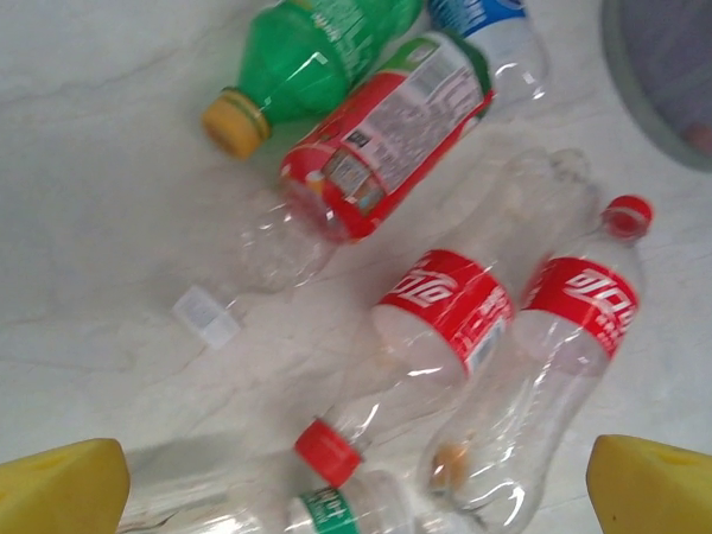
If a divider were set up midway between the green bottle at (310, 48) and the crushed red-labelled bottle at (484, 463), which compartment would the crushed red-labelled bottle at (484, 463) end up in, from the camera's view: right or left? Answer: right
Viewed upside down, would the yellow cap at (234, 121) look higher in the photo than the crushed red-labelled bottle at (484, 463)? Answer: no
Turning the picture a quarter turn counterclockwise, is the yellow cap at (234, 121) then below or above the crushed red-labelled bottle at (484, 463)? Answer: below
